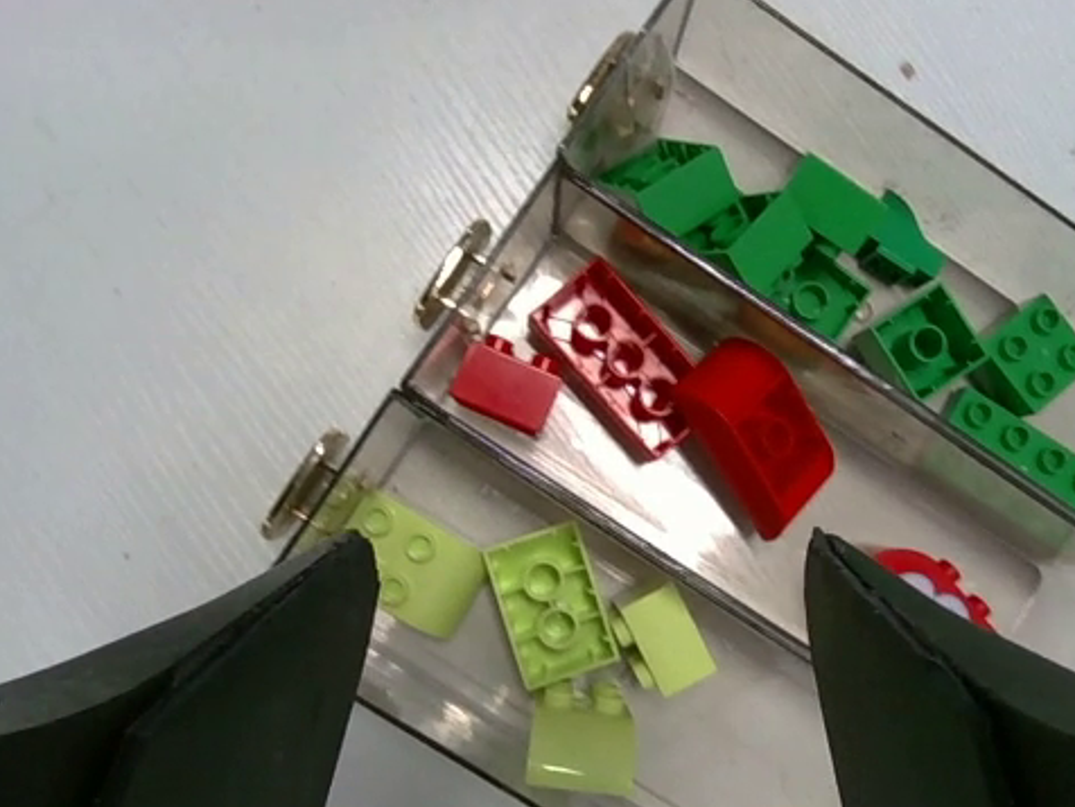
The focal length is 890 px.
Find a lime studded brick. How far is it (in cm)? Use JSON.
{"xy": [552, 611], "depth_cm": 28.6}
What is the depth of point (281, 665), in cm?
11.0
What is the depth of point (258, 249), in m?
0.30
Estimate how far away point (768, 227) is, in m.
0.28
